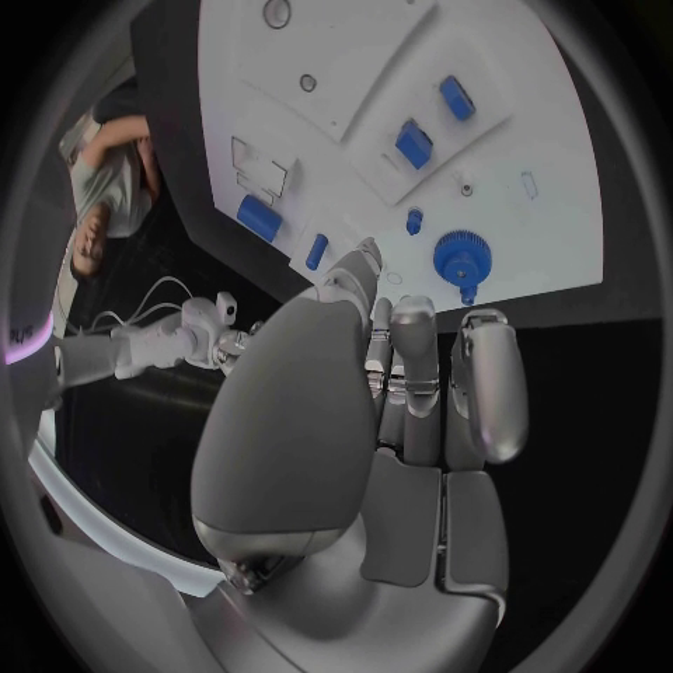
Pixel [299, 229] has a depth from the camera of 9.7 in.
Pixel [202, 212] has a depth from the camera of 12.0 in.
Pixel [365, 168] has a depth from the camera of 5.2 in.
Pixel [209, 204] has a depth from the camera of 10.7 in.
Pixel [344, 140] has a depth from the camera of 4.9 in.
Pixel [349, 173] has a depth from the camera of 5.8 in.
